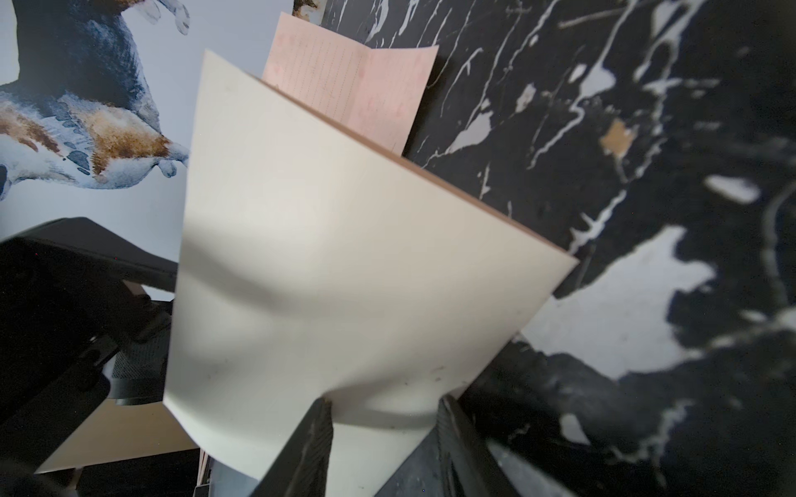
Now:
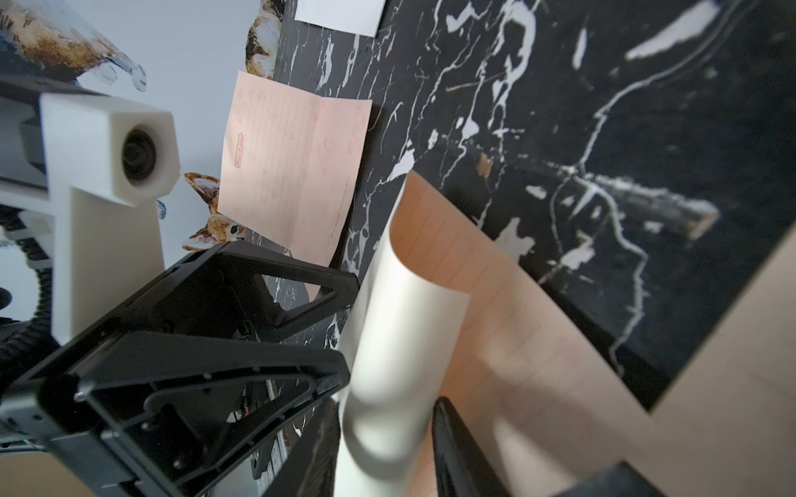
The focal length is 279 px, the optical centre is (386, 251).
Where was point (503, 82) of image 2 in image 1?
[678, 4]
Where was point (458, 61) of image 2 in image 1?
out of view
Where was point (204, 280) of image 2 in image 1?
moved
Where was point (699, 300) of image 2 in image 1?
out of view
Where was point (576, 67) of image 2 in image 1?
out of view
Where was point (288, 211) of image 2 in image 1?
hidden
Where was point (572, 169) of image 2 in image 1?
out of view
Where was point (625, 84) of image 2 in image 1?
out of view
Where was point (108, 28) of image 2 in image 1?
out of view
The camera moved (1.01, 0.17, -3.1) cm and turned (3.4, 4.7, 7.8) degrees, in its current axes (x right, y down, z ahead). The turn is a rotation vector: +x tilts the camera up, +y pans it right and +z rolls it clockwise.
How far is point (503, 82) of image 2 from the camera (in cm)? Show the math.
Same point in image 1: (678, 4)
Lens distortion: small, but non-square pixels can throw off triangulation
Estimated depth ≈ 10.1 cm
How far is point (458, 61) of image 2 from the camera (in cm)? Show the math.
Same point in image 1: out of view, so can't triangulate
Estimated depth ≈ 11.9 cm
